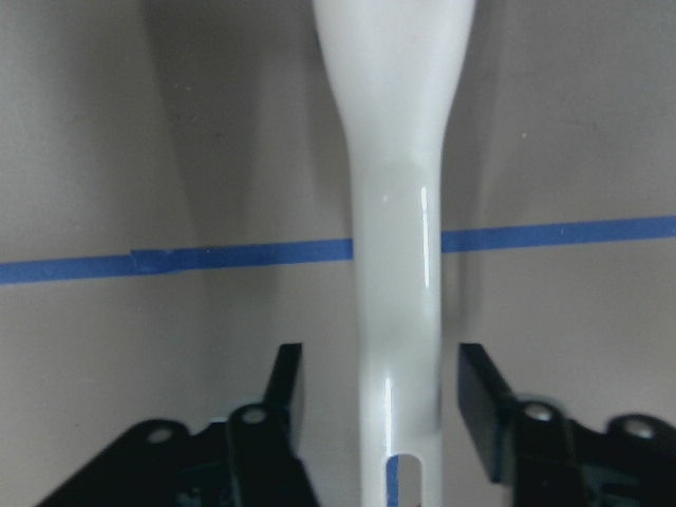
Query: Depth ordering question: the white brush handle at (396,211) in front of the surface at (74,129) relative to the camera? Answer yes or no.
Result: yes
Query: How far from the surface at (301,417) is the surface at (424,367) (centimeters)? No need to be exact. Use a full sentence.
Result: The actual distance between the surface at (424,367) and the surface at (301,417) is close to 4 centimeters.
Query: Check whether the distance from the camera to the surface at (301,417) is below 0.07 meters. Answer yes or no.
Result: no
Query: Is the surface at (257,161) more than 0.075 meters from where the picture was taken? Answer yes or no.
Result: yes
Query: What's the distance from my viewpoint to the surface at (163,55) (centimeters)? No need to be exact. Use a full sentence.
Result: The surface at (163,55) sits 16 centimeters from the camera.
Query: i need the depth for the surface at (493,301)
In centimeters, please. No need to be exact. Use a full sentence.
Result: Seen from the camera, the surface at (493,301) lies at a depth of 22 centimeters.
